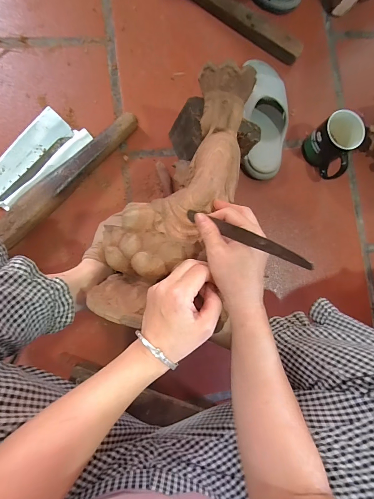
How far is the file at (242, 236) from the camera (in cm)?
31.1
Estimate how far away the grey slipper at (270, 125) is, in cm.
58.7
